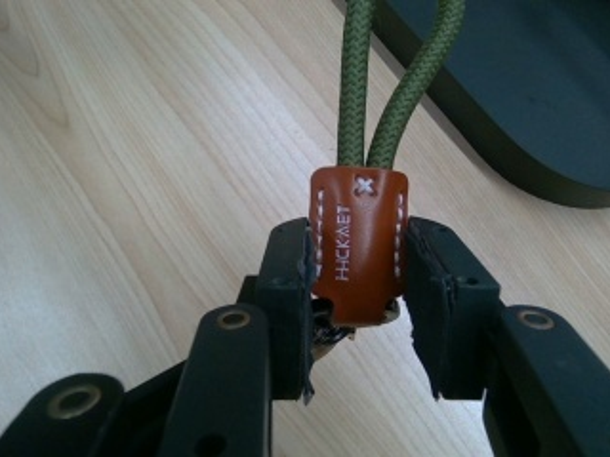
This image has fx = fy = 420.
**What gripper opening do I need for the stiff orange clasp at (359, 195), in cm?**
2.1 cm.

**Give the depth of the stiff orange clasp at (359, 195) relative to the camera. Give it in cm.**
9.7 cm.

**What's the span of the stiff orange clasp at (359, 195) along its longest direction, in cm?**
3.7 cm.

